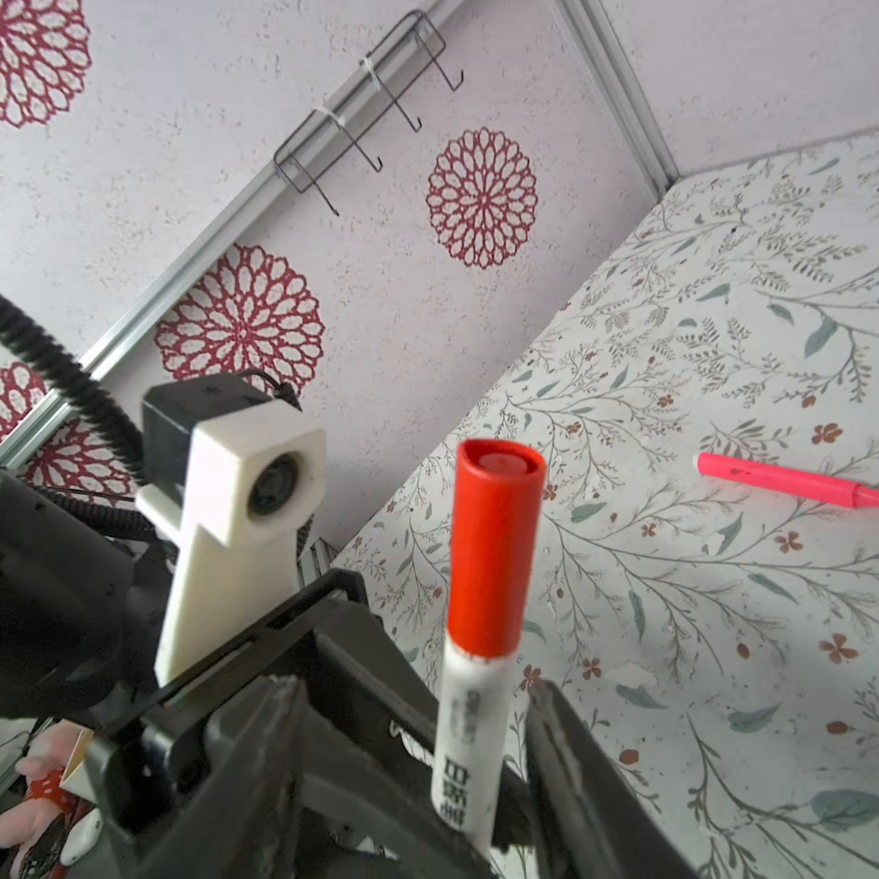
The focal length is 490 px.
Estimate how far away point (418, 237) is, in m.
0.677
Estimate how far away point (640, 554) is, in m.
0.355
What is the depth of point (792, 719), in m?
0.241
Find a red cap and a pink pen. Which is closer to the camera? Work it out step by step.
Red cap: at (501, 474), depth ~ 8.4 cm
Pink pen: at (813, 486), depth ~ 29.2 cm
Depths: 8.4 < 29.2
Answer: red cap
